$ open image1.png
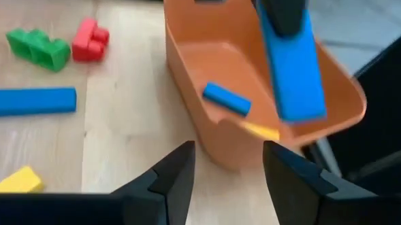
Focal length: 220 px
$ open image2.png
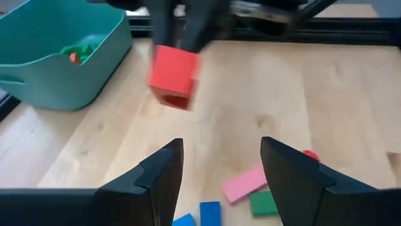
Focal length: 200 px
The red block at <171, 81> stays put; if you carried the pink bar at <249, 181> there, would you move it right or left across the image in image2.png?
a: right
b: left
b
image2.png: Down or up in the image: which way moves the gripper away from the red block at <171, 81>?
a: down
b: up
a
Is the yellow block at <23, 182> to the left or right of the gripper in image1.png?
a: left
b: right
a
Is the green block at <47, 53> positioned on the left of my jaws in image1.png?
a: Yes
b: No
a
